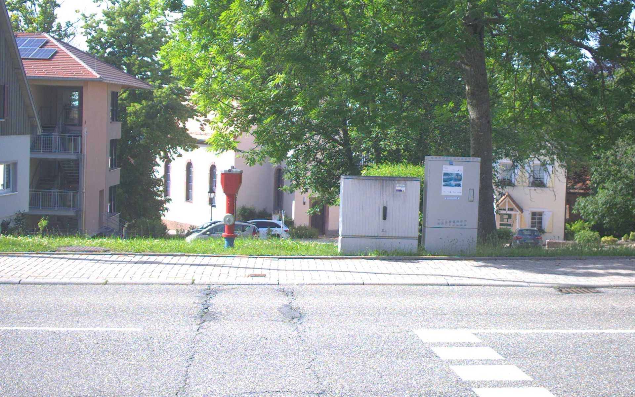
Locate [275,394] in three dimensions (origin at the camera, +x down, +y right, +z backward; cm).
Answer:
(131, -27, -746)

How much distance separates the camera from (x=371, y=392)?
7.58 m

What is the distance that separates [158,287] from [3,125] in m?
33.2

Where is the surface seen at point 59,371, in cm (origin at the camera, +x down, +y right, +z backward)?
(126, -184, -813)

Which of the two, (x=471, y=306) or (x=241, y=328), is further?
(x=471, y=306)

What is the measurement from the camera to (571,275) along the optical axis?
47.7ft

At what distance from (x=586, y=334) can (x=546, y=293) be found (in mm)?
2936

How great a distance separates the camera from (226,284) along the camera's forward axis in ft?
43.7

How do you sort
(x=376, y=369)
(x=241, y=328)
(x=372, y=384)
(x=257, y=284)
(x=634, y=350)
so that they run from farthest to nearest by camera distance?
1. (x=257, y=284)
2. (x=241, y=328)
3. (x=634, y=350)
4. (x=376, y=369)
5. (x=372, y=384)

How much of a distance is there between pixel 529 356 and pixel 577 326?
174 centimetres

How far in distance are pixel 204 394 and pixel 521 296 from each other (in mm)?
6203

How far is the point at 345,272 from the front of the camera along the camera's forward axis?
46.9 feet

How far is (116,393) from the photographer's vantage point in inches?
293

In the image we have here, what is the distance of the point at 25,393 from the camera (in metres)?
7.36

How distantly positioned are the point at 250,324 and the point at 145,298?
211 cm

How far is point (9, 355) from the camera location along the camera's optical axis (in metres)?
8.72

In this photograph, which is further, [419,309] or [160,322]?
[419,309]

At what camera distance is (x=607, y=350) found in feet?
30.8

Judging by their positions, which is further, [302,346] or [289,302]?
[289,302]

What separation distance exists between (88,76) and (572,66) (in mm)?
45189

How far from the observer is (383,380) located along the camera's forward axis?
7925 mm

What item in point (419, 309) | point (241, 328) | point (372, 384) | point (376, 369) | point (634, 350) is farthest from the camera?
point (419, 309)

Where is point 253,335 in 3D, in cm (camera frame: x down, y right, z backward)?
(121, -53, -977)
